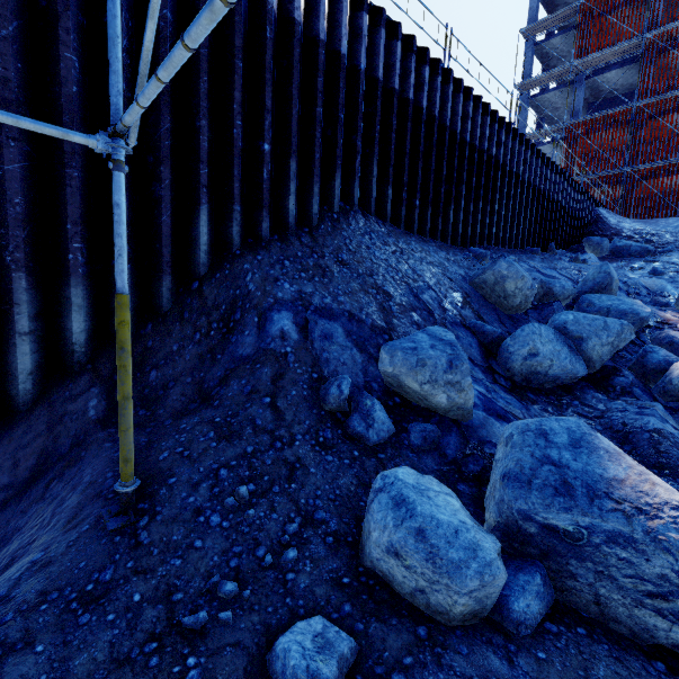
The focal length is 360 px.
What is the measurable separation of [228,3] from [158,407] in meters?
3.81

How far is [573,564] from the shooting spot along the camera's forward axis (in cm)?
208

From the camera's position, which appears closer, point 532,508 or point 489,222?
point 532,508

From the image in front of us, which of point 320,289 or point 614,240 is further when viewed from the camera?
point 614,240

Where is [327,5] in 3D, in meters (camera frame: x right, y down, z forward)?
(-0.21, -5.69, 6.22)

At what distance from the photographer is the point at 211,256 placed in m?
5.31

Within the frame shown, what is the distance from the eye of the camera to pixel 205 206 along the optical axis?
5089 millimetres

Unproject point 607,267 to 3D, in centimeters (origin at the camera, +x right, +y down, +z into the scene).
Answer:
(639, -171, 865)

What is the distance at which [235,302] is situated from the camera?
16.4ft

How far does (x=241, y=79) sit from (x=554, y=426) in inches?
233

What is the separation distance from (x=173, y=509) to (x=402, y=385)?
243 cm

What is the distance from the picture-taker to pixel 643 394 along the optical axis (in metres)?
5.35

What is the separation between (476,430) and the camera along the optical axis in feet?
12.4

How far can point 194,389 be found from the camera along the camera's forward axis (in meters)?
4.25

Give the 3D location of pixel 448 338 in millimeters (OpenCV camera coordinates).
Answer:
(1244, -10, 4112)

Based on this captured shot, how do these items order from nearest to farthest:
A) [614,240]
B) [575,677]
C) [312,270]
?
[575,677], [312,270], [614,240]

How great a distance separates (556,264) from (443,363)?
10125 mm

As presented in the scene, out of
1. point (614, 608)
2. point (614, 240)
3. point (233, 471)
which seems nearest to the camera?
point (614, 608)

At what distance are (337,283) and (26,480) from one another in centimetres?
433

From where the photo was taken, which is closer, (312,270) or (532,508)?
(532,508)

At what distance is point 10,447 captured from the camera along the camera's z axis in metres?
3.73

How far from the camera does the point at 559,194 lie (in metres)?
14.5

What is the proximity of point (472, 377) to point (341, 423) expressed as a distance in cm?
222
